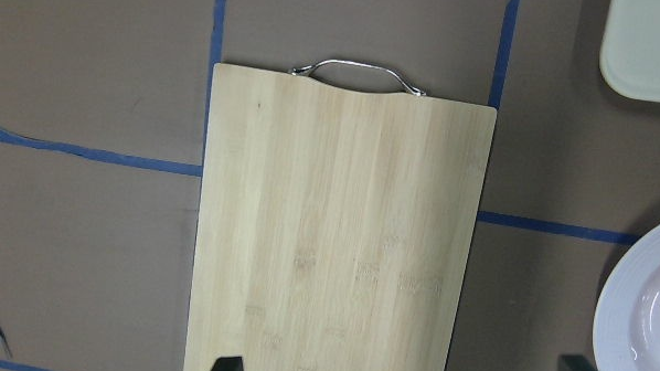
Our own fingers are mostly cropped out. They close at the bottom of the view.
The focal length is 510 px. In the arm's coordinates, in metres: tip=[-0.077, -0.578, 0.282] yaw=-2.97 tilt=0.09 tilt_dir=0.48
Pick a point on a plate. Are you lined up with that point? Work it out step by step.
Plate: at (648, 342)
Spot straight below the gripper: (400, 205)
Gap right in the image ≈ 0.213 m
Gap up in the image ≈ -0.120 m
Image right, in the arm's axes = (cos(yaw), sin(yaw)) = (cos(-2.97), sin(-2.97)) = (-0.985, -0.171)
Image up, in the arm's axes = (-sin(yaw), cos(yaw)) = (0.171, -0.985)
Move = gap right × image right + gap up × image up = 0.213 × (-0.985, -0.171) + (-0.120) × (0.171, -0.985) = (-0.230, 0.082) m
New position = tip + move = (-0.077, -0.578) + (-0.230, 0.082) = (-0.307, -0.496) m
Distance to move = √((-0.230)² + 0.082²) = 0.244 m
Lined up (within 0.02 m)? 0.244 ≥ 0.02, so no
